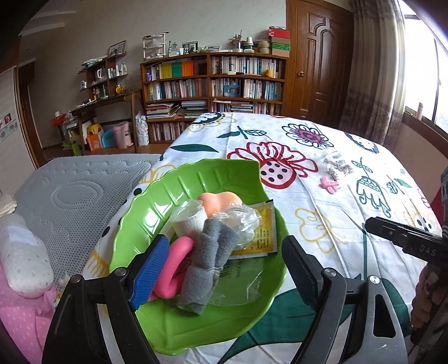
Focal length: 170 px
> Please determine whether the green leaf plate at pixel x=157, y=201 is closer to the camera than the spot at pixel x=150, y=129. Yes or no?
yes
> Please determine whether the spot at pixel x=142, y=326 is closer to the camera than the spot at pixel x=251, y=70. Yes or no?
yes
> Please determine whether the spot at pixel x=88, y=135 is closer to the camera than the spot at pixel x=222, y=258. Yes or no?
no
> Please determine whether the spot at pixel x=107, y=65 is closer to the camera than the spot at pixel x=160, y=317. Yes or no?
no
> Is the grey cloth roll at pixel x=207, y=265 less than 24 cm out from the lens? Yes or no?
yes
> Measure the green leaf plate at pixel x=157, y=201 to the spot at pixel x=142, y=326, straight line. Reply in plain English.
The green leaf plate at pixel x=157, y=201 and the spot at pixel x=142, y=326 are 15.0 cm apart.
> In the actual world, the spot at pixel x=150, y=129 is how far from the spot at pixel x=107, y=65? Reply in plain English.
As the crow flies, the spot at pixel x=150, y=129 to the spot at pixel x=107, y=65 is 115.6 cm.
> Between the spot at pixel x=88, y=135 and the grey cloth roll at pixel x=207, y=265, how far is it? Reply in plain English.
distance from the grey cloth roll at pixel x=207, y=265 to the spot at pixel x=88, y=135 is roughly 289.2 cm
